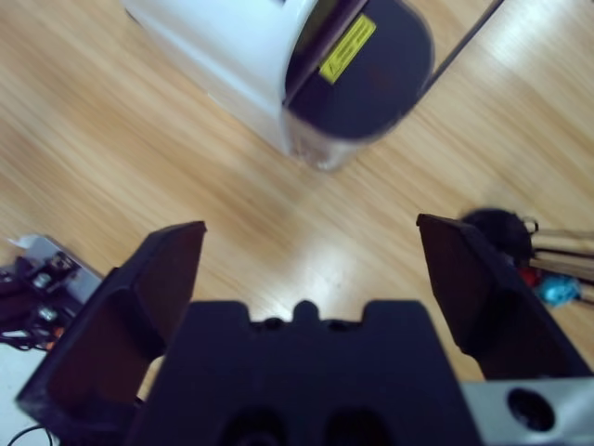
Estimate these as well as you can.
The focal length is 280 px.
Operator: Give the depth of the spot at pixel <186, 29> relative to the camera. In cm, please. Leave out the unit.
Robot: 17.7
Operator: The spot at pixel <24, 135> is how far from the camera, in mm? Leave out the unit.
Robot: 340
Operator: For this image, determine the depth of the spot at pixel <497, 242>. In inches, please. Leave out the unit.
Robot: 13.3
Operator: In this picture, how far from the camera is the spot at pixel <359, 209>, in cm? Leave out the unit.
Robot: 35.6
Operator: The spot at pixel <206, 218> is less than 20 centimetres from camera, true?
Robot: nope
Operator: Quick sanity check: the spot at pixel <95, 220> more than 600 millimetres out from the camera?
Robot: nope
